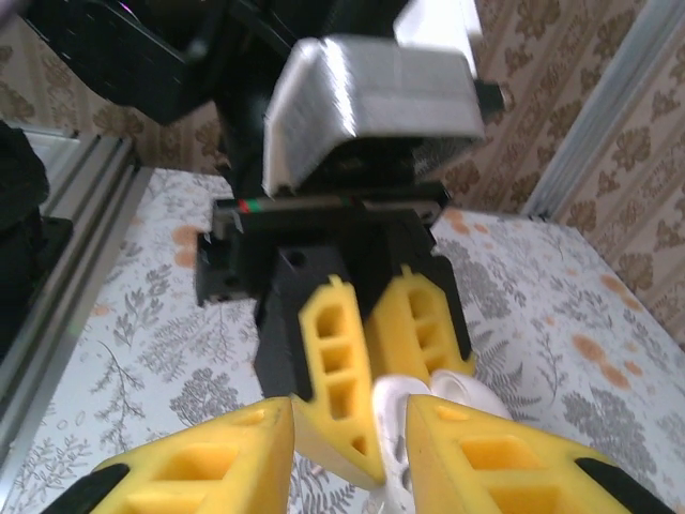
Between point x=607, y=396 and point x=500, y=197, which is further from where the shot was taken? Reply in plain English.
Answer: The more distant is point x=500, y=197.
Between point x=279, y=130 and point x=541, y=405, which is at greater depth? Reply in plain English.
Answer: Point x=541, y=405 is more distant.
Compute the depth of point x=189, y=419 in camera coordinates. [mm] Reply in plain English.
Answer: 328 millimetres.
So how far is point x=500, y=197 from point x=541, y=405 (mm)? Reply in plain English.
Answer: They're about 473 millimetres apart.
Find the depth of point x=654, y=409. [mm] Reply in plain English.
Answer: The depth is 453 millimetres.
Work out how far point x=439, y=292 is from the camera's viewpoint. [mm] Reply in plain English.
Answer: Point x=439, y=292 sits about 149 millimetres away.
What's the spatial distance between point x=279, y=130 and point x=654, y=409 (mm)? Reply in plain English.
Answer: I'd say 530 millimetres.
